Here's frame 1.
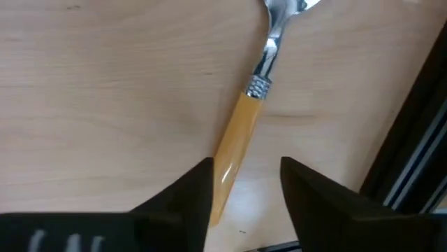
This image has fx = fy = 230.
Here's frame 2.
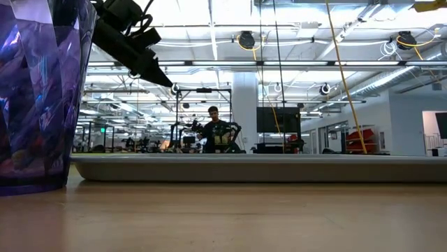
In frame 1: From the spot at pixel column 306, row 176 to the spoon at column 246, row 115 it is 4.8 cm.
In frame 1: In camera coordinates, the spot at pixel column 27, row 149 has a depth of 10.2 cm.
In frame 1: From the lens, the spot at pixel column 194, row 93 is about 11.1 cm away.
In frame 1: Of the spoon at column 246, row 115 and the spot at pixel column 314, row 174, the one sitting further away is the spoon at column 246, row 115.
